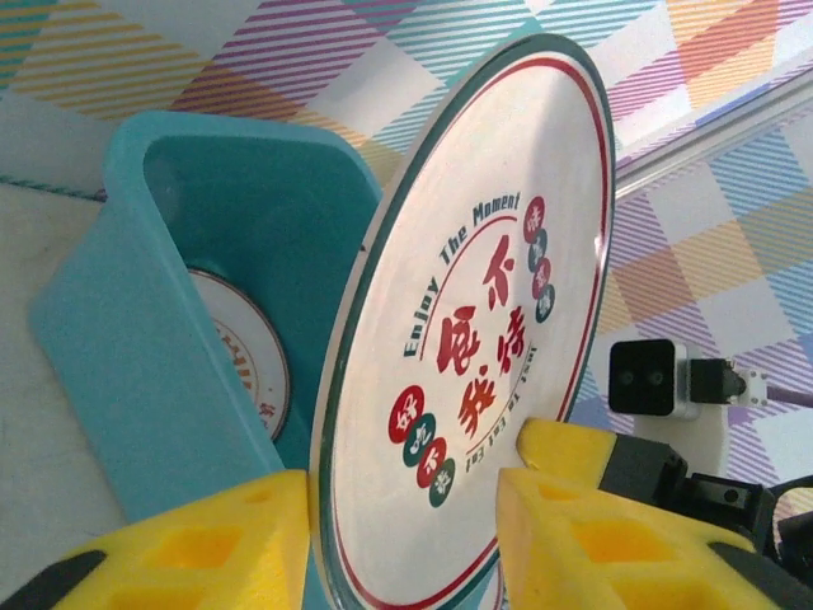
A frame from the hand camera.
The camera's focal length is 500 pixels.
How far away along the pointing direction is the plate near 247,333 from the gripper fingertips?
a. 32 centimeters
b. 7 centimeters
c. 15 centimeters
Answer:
a
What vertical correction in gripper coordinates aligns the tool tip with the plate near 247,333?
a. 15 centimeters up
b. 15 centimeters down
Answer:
b
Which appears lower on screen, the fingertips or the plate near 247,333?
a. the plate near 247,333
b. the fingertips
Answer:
b
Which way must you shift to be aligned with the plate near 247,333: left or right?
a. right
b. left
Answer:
b
